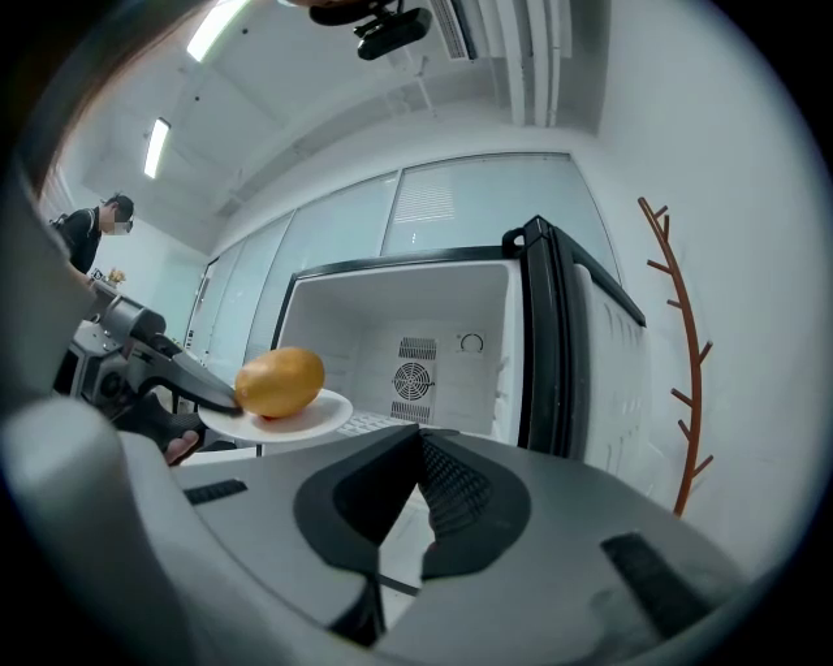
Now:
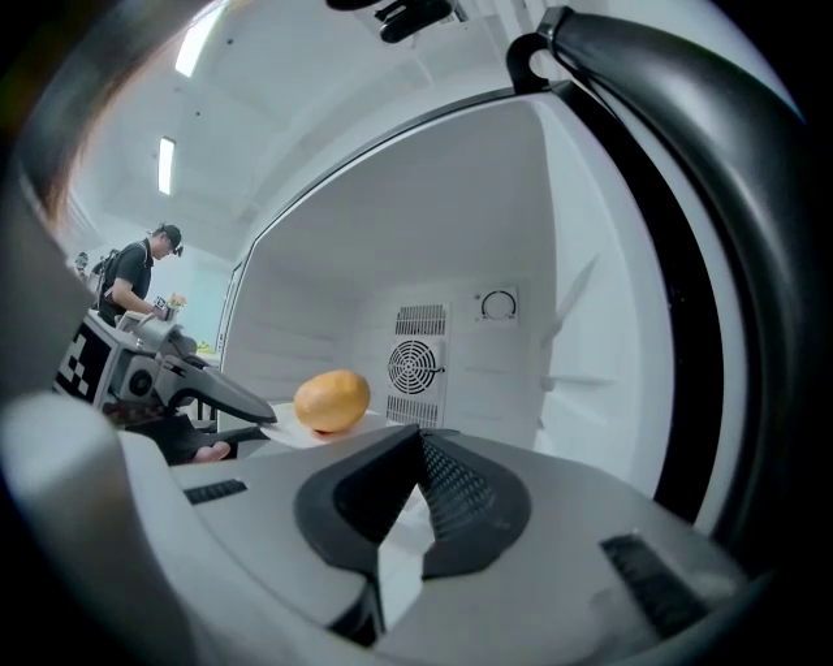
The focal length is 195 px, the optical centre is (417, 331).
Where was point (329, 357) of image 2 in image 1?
[344, 371]
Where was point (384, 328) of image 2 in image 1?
[390, 351]
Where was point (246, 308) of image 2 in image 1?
[291, 335]
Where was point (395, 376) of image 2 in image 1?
[399, 387]
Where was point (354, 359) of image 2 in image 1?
[363, 373]
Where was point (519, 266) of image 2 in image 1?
[487, 320]
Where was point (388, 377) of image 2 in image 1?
[394, 388]
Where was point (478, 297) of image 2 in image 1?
[459, 336]
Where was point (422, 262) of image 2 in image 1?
[425, 312]
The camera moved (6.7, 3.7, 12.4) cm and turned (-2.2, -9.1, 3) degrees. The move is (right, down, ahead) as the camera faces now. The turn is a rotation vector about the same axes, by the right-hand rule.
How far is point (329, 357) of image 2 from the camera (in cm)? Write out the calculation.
In image 1: (344, 371)
Lens distortion: small
Corrected for the turn = (344, 371) rotated by (2.2, 9.1, -3) degrees = (380, 364)
Disparity in x = 380 - 329 = 51 px
Pixels from centre = 380 - 417 = -37 px
Depth = (focal length * move right - pixels from centre * move ahead) / disparity = (195 * 6.7 - (-37) * 12.4) / 51 = (1306.5 - (-458.8)) / 51 = 1765.3 / 51 = 34.6 cm
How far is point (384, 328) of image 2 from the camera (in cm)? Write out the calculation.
In image 1: (390, 351)
Lens distortion: small
Corrected for the turn = (390, 351) rotated by (2.2, 9.1, -3) degrees = (422, 344)
Disparity in x = 422 - 384 = 38 px
Pixels from centre = 422 - 417 = 5 px
Depth = (focal length * move right - pixels from centre * move ahead) / disparity = (195 * 6.7 - 5 * 12.4) / 38 = (1306.5 - 62) / 38 = 1244.5 / 38 = 32.8 cm
